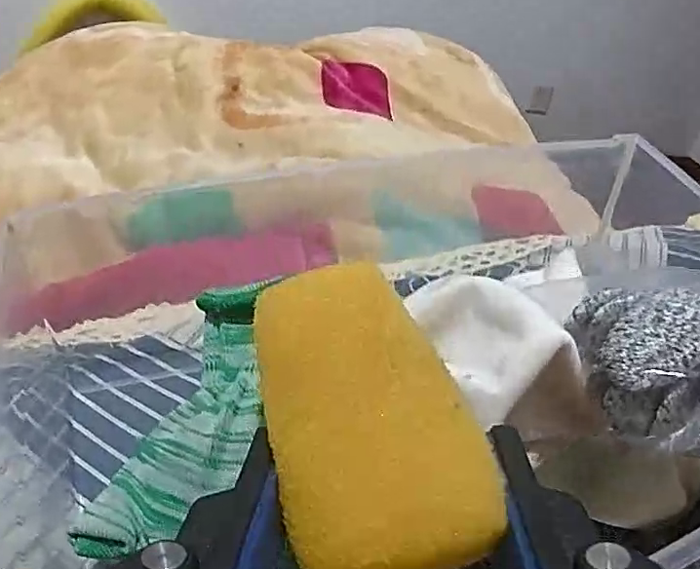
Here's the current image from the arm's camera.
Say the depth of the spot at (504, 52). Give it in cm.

approximately 162.9 centimetres

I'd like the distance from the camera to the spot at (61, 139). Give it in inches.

approximately 21.4 inches

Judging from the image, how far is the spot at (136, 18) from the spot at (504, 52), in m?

approximately 1.028 metres

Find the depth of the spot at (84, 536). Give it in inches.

approximately 5.7 inches

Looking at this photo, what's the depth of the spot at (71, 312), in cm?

approximately 20.2 centimetres

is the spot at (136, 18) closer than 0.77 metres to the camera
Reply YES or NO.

NO

